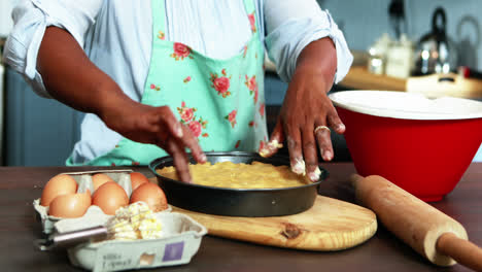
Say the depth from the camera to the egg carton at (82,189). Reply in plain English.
1.08m or so.
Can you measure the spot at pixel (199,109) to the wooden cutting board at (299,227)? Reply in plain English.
Roughly 0.52m in a straight line.
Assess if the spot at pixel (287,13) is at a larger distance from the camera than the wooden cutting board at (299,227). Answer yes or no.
Yes
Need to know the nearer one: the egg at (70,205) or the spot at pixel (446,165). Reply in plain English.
The nearer one is the egg at (70,205).
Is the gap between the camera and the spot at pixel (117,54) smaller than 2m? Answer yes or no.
Yes
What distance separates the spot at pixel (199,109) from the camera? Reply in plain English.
Roughly 1.53m.
